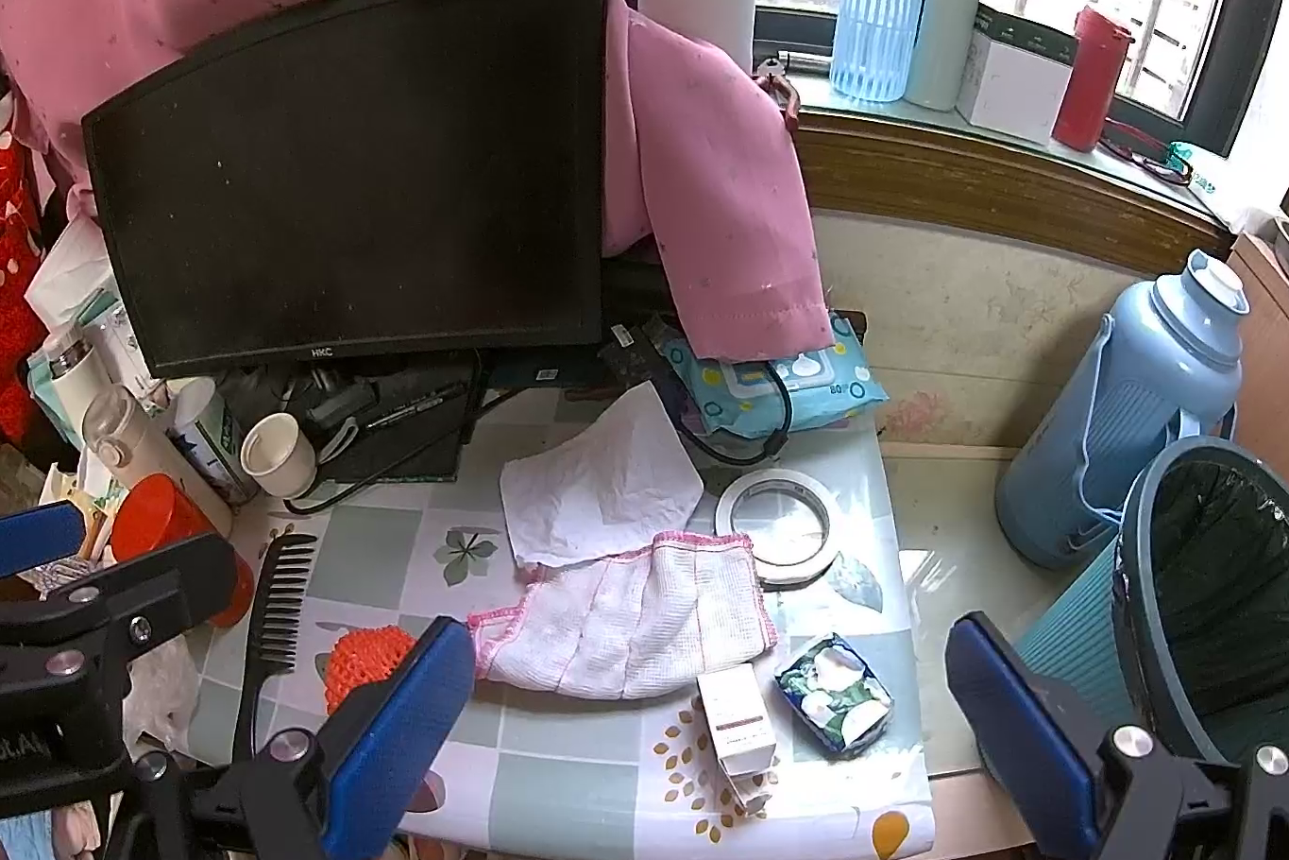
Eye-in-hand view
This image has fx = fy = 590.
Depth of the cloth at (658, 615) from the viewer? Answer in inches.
14.9 inches.
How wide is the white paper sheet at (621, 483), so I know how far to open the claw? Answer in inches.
6.2 inches.
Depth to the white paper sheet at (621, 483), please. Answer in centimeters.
46.4 centimeters.
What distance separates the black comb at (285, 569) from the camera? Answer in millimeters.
418 millimeters.
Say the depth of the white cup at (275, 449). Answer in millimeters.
441 millimeters.
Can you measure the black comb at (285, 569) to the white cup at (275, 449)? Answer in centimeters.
11.5 centimeters.
